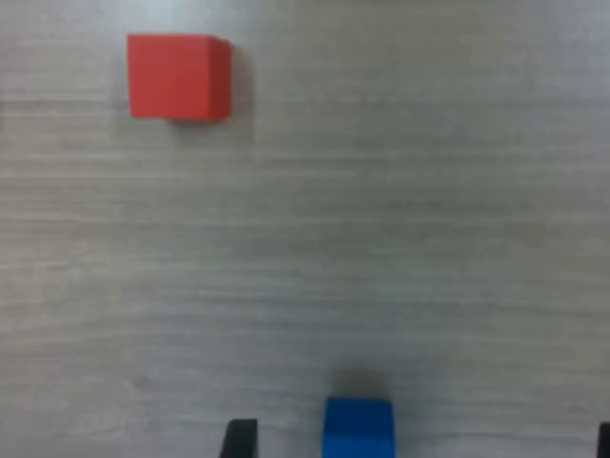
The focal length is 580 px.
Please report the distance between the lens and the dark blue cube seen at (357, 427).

206 millimetres

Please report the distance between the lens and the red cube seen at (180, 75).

175 millimetres

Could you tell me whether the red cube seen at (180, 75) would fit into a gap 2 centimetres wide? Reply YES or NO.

NO

